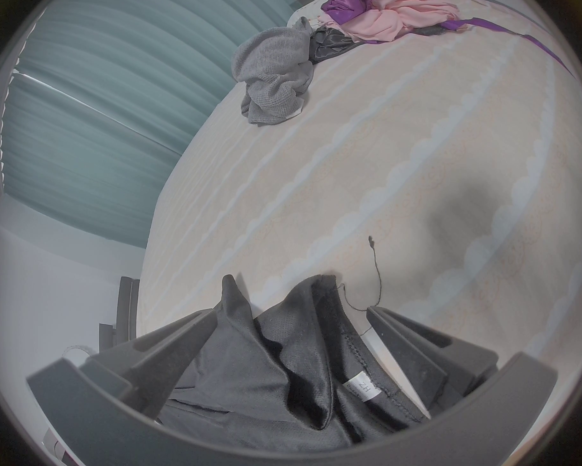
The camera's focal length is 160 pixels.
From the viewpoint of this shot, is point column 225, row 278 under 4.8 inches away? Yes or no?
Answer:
no
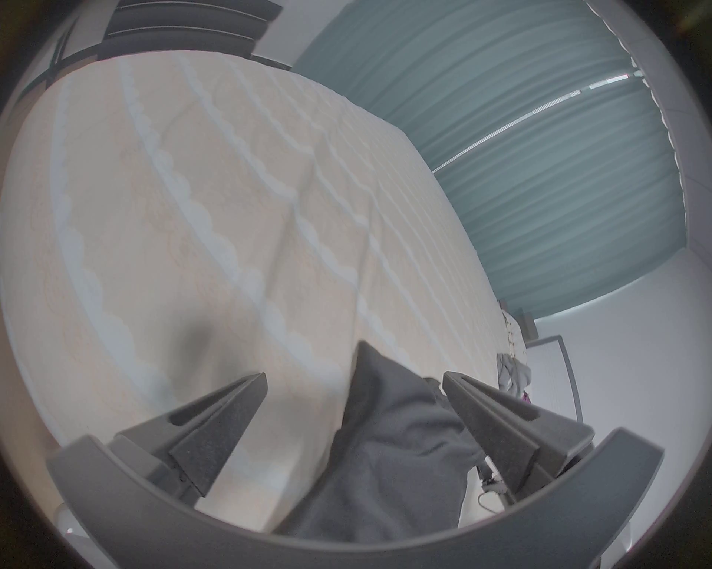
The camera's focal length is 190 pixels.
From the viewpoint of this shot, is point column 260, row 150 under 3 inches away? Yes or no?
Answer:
no
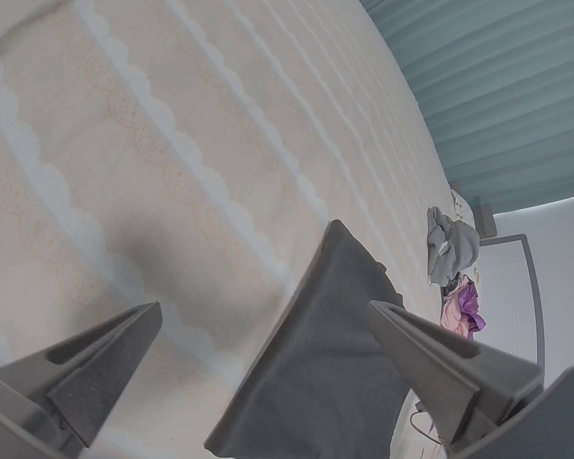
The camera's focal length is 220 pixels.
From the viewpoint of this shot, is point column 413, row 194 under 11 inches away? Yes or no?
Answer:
no
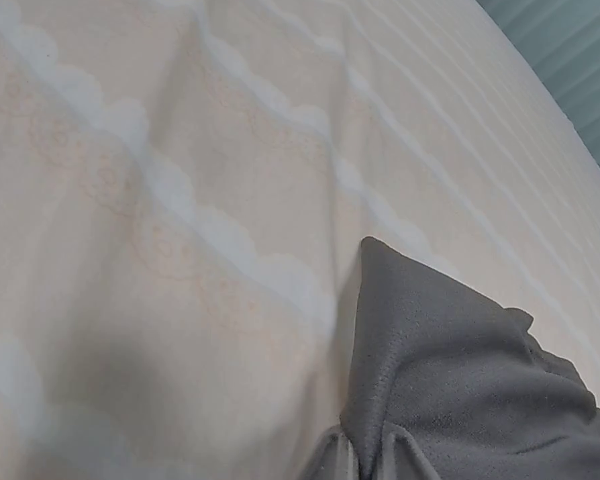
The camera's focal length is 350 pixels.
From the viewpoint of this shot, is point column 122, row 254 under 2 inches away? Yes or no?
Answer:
no
